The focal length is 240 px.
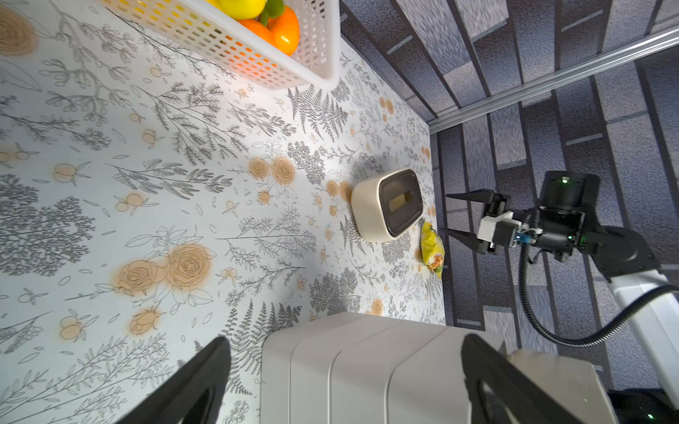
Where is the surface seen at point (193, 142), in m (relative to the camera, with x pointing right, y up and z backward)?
(-0.169, 0.071, -0.269)

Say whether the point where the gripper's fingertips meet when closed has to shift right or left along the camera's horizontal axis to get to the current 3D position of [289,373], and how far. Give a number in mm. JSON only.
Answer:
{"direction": "left", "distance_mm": 58}

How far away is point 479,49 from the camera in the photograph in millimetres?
633

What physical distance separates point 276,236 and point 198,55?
229mm

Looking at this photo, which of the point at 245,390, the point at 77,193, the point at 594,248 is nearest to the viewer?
the point at 77,193

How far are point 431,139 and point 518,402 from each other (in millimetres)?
1000

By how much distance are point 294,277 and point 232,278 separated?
0.303 ft

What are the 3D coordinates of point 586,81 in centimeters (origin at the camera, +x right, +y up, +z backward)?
(69.8, 34.8, -68.4)

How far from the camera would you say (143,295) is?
22.0 cm

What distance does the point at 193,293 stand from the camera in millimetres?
250

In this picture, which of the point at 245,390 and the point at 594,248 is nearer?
the point at 245,390

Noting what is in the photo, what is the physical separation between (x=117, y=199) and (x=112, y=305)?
0.283 ft

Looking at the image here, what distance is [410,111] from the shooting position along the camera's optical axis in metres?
0.773

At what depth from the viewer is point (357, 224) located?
0.480 m

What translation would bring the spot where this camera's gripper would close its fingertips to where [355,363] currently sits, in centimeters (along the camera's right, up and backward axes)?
(1.1, -7.9, -12.1)

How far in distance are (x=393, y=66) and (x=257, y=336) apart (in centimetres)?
69.2

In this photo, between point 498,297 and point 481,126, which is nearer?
point 498,297

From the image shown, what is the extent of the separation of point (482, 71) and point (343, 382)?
2.735 ft

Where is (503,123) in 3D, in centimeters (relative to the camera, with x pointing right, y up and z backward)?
(54.0, 27.5, -80.6)

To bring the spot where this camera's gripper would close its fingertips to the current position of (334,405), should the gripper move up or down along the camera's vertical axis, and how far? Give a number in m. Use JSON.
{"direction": "down", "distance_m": 0.113}

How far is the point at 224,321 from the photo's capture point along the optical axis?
27.0 centimetres

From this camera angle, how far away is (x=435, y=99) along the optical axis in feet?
2.684

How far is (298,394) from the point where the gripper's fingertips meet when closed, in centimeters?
20.1

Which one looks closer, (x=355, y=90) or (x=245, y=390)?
(x=245, y=390)

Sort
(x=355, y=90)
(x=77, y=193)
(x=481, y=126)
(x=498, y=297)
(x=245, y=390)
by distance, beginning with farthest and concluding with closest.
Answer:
(x=481, y=126), (x=498, y=297), (x=355, y=90), (x=245, y=390), (x=77, y=193)

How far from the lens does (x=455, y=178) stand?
881mm

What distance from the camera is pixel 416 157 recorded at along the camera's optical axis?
2.517 ft
